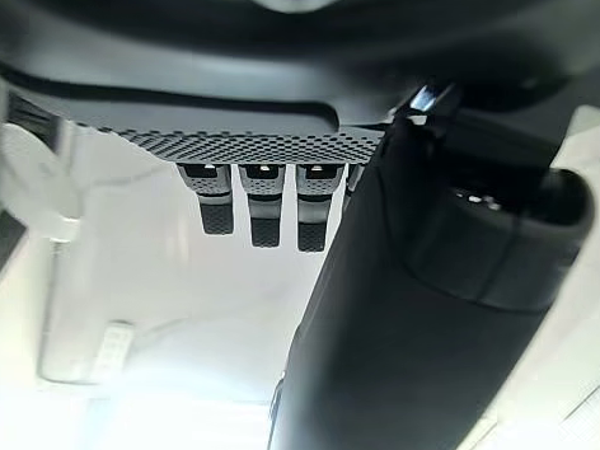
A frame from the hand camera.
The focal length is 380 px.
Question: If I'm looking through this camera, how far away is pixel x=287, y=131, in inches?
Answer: 2.8 in from the camera.

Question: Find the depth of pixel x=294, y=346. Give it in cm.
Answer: Looks like 7.9 cm.

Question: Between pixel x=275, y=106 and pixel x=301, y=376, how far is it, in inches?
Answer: Estimated: 1.9 in.

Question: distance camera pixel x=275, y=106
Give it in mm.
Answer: Its depth is about 60 mm.

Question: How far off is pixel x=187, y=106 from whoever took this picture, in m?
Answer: I'd estimate 0.060 m.

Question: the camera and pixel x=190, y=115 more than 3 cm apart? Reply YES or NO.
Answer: YES

